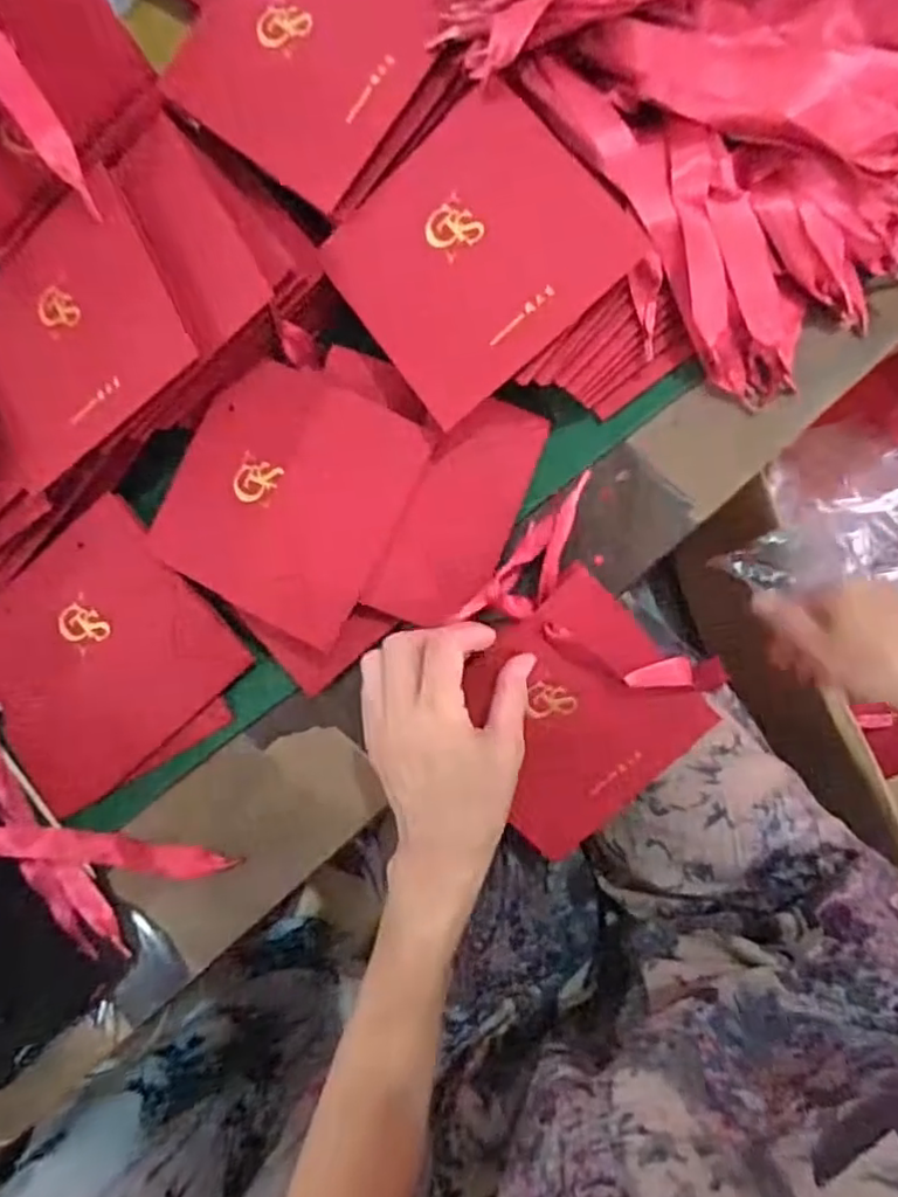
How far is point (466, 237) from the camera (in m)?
0.397
